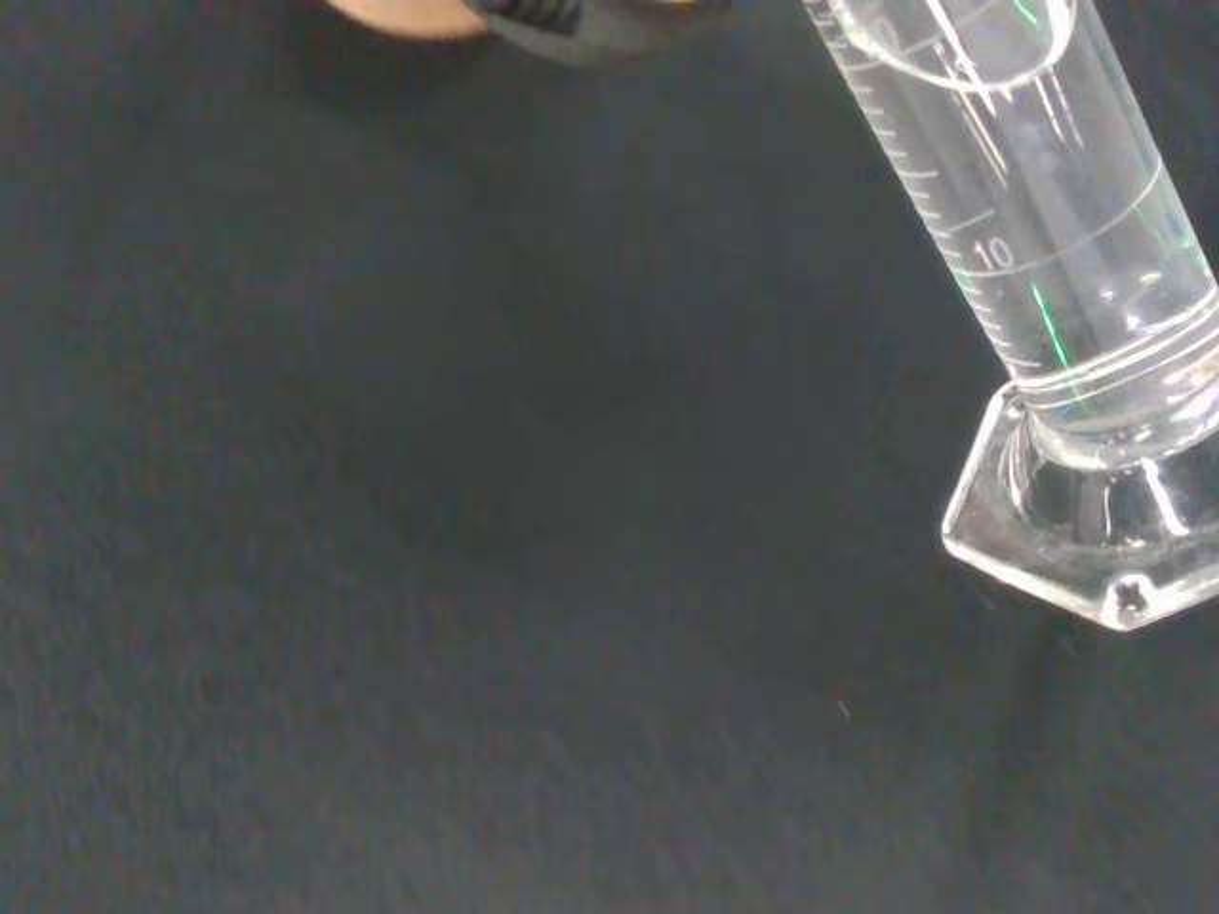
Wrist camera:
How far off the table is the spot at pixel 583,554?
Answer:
around 0.0 cm
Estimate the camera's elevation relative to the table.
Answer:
around 25.2 cm
